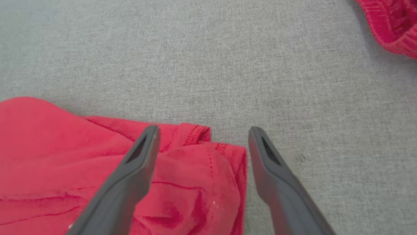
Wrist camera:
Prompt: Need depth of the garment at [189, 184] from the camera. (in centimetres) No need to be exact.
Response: 13

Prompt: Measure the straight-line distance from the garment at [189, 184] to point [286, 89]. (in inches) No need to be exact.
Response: 4

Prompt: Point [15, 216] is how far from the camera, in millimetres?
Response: 172

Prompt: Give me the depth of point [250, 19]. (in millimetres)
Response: 198

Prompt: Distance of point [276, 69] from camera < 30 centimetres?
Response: Yep

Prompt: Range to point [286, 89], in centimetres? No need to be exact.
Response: 17

